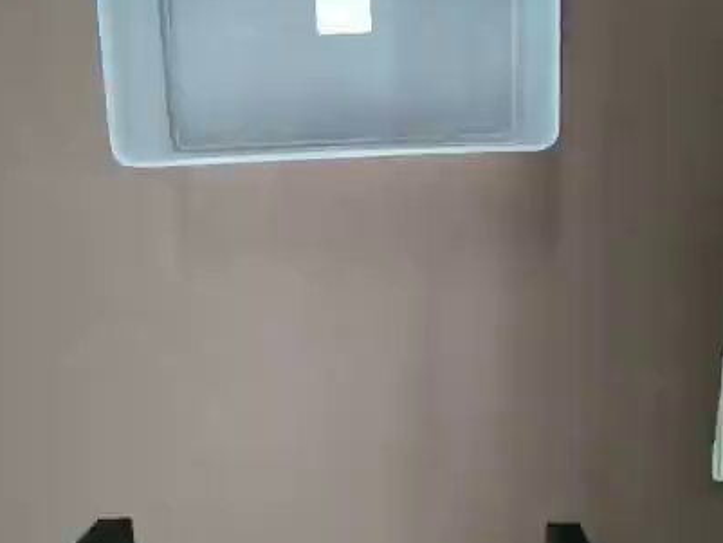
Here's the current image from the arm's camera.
In the real scene, point x=579, y=44 and point x=265, y=168 are separated by 282 mm, point to point.
Between point x=82, y=6 and point x=440, y=114, the distance is 315 mm.
The scene depth at point x=440, y=114 is 597 mm.
Seen from the camera, point x=82, y=6 lies at a depth of 602 mm.
The distance between the lens and point x=390, y=184 is 607 mm.
